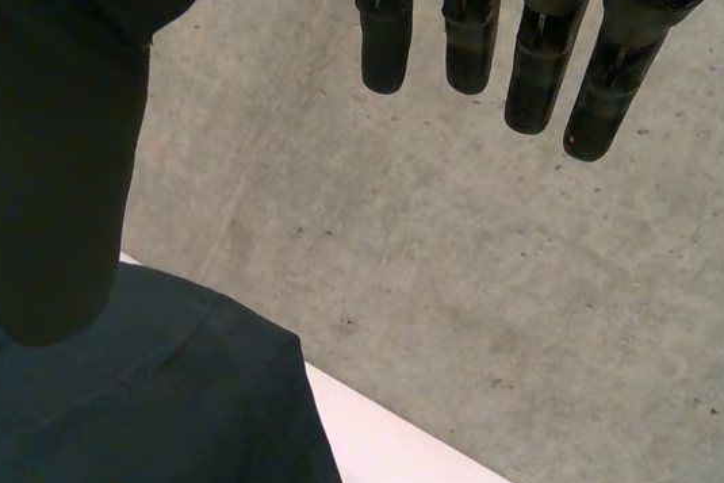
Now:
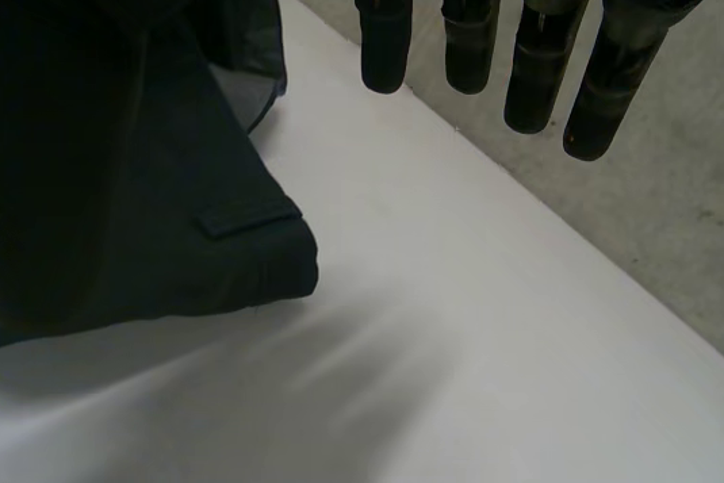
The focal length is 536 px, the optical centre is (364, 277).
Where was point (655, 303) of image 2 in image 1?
[477, 470]
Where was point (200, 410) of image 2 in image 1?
out of view
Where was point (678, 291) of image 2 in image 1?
[494, 451]
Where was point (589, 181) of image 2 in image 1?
[394, 367]
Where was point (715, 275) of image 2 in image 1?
[518, 432]
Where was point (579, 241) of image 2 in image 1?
[398, 426]
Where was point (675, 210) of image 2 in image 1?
[472, 381]
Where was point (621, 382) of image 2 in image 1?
out of view
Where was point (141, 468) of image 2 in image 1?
out of view
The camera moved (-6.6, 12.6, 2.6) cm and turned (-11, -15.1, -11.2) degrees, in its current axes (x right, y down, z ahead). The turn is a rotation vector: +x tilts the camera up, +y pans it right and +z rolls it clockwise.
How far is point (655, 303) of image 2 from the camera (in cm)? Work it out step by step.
In image 1: (477, 470)
Lens distortion: small
Corrected for the turn = (477, 470) rotated by (11, 15.1, 11.2) degrees = (593, 404)
Parallax in y = 404 − 303 = 101 px
Pixels from centre = 404 − 277 = 127 px
Depth = (focal length × move down − pixels from centre × move ahead) ÷ parallax = (536 × 12.6 − 127 × 2.6) ÷ 101 = (6753.6 − 330.2) ÷ 101 = 6423.4 ÷ 101 = 63.6 cm
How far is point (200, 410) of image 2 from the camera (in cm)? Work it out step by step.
In image 1: out of view, so can't triangulate
Depth ≈ 19.6 cm
